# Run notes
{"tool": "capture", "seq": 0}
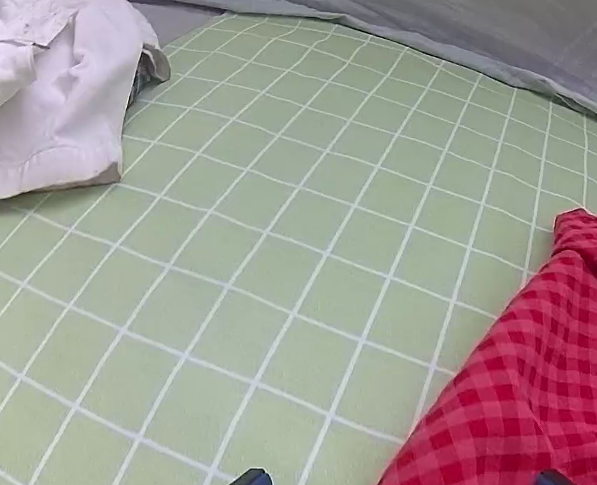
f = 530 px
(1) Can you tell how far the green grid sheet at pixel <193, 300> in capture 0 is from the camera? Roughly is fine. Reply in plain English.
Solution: Maybe 281 millimeters.
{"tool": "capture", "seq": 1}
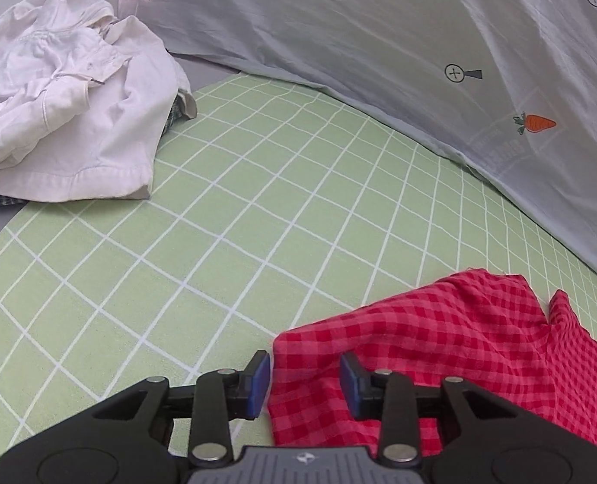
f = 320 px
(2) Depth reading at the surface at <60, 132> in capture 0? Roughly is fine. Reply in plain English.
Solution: The depth is 327 millimeters.
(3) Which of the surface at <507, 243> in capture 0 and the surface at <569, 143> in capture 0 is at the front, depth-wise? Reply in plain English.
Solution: The surface at <507, 243> in capture 0 sits closer.
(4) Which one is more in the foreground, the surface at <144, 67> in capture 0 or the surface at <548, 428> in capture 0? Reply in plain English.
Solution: The surface at <548, 428> in capture 0 is closer to the camera.
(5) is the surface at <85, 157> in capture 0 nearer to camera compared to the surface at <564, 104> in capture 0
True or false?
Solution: True
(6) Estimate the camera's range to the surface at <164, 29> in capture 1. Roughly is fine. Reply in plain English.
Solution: That's 469 millimeters.
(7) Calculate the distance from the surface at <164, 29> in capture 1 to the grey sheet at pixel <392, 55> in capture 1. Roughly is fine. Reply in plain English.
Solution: About 410 millimeters apart.
